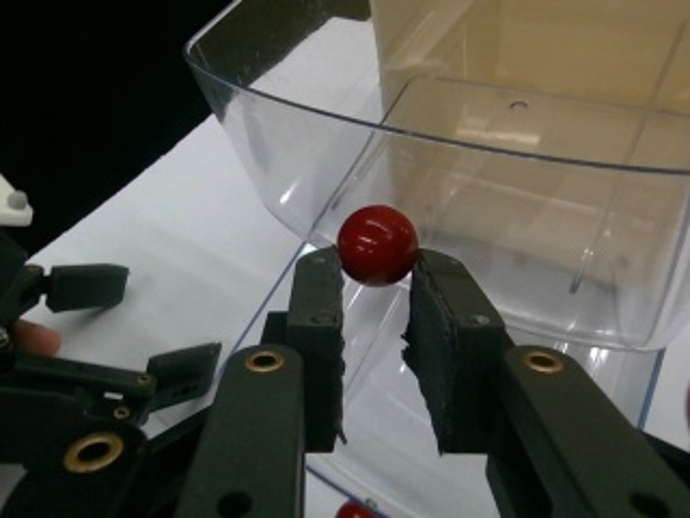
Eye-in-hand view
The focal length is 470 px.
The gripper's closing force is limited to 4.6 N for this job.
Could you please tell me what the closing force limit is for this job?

4.6 N

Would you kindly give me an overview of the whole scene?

A dark gripper holds a shiny red ball between its two fingertips, in front of a clear plastic container. Part of another dark mechanical gripper is visible on the left. The surface below is white, and the upper left corner of the view is black.

How far back from the lens is point (x=387, y=260)?

Approximately 10.2 centimeters

How far into the scene is point (x=11, y=482), counting from the camera?

Approximately 21.2 centimeters

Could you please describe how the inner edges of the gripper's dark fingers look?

The inner edges look rough and ragged, as if the material is torn or worn.

Give me the depth of the small red ball at (x=378, y=247).

Approximately 10.2 centimeters

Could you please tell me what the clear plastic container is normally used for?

Holding or storing things

camera to point (x=199, y=186) distance pls

Approximately 33.1 centimeters

